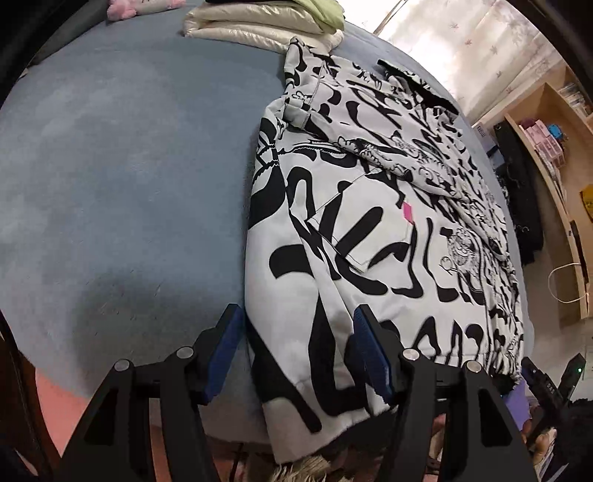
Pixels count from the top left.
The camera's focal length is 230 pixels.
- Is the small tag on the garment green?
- No, it's pink.
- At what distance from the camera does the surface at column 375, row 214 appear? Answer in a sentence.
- It's about 19.9 centimeters away.
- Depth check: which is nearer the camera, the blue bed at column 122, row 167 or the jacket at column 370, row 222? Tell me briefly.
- The blue bed.
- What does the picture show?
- A two-fingered gripper reaches toward a white garment with bold black lettering laid out on a blue-grey bed, with folded bedding behind it and shelves to the right.
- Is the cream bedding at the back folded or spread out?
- Folded.
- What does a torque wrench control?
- How tightly a fastener is turned.
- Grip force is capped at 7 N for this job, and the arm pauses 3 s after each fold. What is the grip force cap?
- The grip force is capped at 7 N.
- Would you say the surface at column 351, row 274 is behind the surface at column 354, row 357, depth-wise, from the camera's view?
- yes
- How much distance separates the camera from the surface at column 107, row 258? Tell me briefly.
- 10.9 centimeters, roughly.
